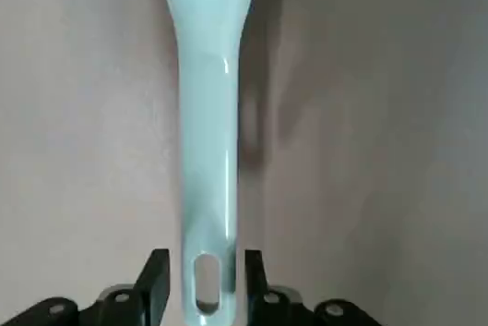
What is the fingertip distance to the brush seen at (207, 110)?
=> 7.0 cm
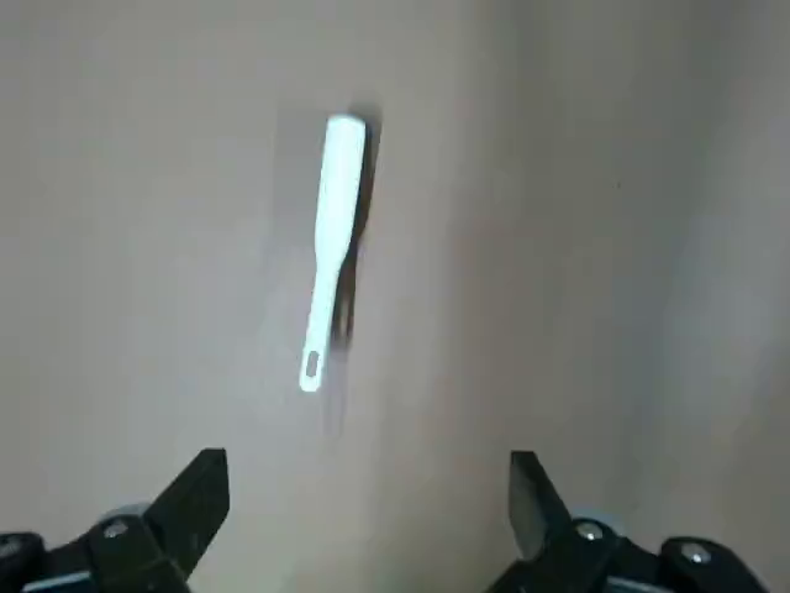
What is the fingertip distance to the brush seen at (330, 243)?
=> 34.8 cm
